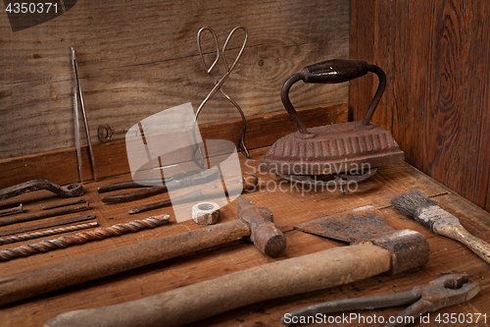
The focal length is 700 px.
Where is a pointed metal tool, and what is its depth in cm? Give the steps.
Position in the image: (84, 115)
Opposite edges: (72, 46), (82, 182)
Size in pixels = √((82 − 72)² + (182 − 46)²) = 136 px
Actual size ≈ 19.0 cm
Depth = focal length × actual size / size in pixels = 700 × 19.0 / 136 = 97.8 cm
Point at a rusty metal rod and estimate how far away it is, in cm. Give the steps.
Position in the image: (64, 204)
Opposite edges: (42, 208), (84, 199)
Size in pixels = √((84 − 42)² + (208 − 199)²) = 43 px
Actual size ≈ 5.7 cm
Depth = focal length × actual size / size in pixels = 700 × 5.7 / 43 = 92.8 cm
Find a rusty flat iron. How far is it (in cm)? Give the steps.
Position in the image: (335, 138)
Opposite edges: (299, 182), (380, 69)
Size in pixels = √((380 − 299)² + (182 − 69)²) = 139 px
Actual size ≈ 18.6 cm
Depth = focal length × actual size / size in pixels = 700 × 18.6 / 139 = 93.7 cm
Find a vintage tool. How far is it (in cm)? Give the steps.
Position in the image: (415, 298)
Opposite edges: (281, 319), (477, 290)
Size in pixels = √((477 − 281)² + (319 − 290)²) = 198 px
Actual size ≈ 20.3 cm
Depth = focal length × actual size / size in pixels = 700 × 20.3 / 198 = 71.8 cm
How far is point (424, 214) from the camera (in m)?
0.84
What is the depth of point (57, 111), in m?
0.99
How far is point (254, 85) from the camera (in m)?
1.09
